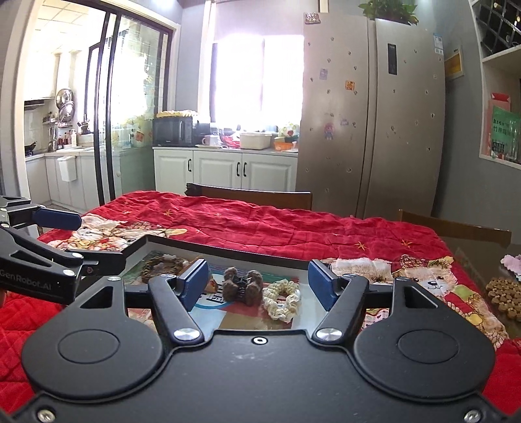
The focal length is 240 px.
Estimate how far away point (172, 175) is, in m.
2.133
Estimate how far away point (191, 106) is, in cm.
229.5
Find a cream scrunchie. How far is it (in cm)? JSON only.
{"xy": [285, 312], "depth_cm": 27.5}
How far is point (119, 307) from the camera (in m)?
0.061
